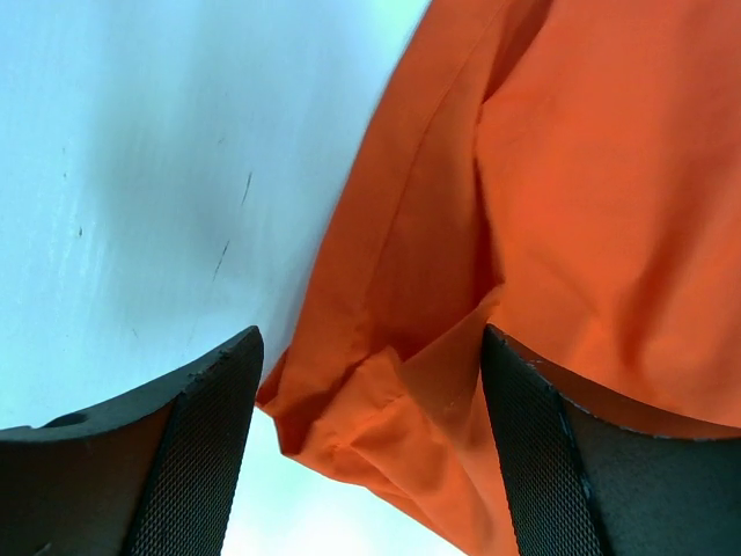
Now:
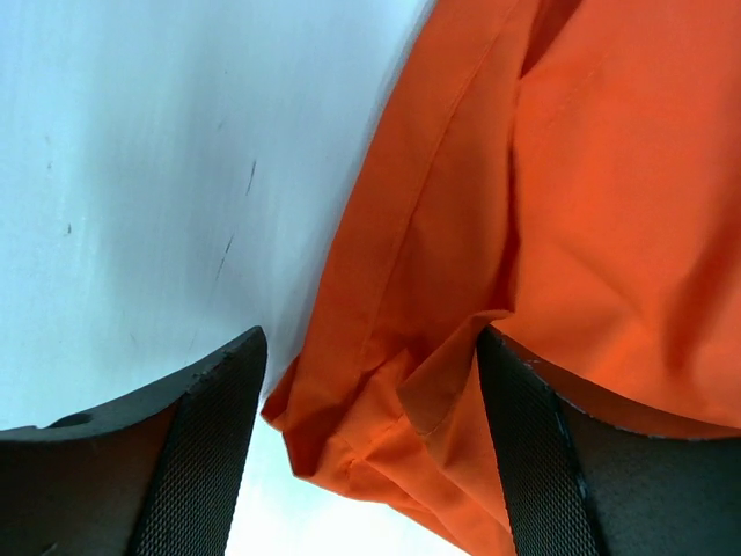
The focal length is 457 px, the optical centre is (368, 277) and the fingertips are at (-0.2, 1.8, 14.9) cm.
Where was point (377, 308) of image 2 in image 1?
[362, 304]
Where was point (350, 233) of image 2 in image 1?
[337, 236]
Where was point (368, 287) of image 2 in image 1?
[351, 287]
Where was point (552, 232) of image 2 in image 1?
[518, 238]
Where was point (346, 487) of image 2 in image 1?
[330, 468]
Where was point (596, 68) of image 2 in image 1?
[551, 96]
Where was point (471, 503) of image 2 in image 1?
[449, 490]
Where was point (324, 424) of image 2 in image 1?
[311, 409]
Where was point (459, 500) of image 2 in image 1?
[437, 488]
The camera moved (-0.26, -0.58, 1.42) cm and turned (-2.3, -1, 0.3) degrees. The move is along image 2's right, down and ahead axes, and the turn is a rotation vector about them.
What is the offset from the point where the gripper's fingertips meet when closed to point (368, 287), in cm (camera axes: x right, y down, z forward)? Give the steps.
Match in image 1: (351, 287)
Lens distortion: small
Corrected for the turn = (351, 287) rotated by (2.3, 1, -0.3) degrees = (359, 269)
Parallax in y = 269 - 287 = -18 px
Pixels from centre = 269 - 277 = -8 px
Depth = (focal length * move down - pixels from centre * move ahead) / parallax = (457 * (-0.58) - (-8) * 1.42) / (-18) = (-265.06 - (-11.36)) / (-18) = -253.7 / (-18) = 14.1 cm
Right of the camera = (x - centre x) * depth / focal length = (368 - 368) * 14.1 / 457 = 0.0 cm
Down from the camera = (y - centre y) * depth / focal length = (287 - 277) * 14.1 / 457 = 0.3 cm
Offset = (right, down, depth) - fingertips = (0.0, 0.3, 14.1) - (-0.2, 1.8, 14.9) = (0.2, -1.5, -0.8) cm
Is that point where the fingertips would close? maybe
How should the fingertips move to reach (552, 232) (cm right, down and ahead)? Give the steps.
Match in image 1: (518, 238)
Lens distortion: small
Corrected for the turn = (518, 238) rotated by (2.3, 1, -0.3) degrees = (527, 218)
Parallax in x = 527 - 552 = -25 px
Pixels from centre = 527 - 368 = 159 px
Depth = (focal length * move right - pixels from centre * move ahead) / parallax = (457 * (-0.26) - 159 * 1.42) / (-25) = (-118.82 - 225.78) / (-25) = -344.6 / (-25) = 13.8 cm
Right of the camera = (x - centre x) * depth / focal length = (552 - 368) * 13.8 / 457 = 5.6 cm
Down from the camera = (y - centre y) * depth / focal length = (232 - 277) * 13.8 / 457 = -1.4 cm
Offset = (right, down, depth) - fingertips = (5.6, -1.4, 13.8) - (-0.2, 1.8, 14.9) = (5.8, -3.2, -1.1) cm
Is that point where the fingertips would close? no
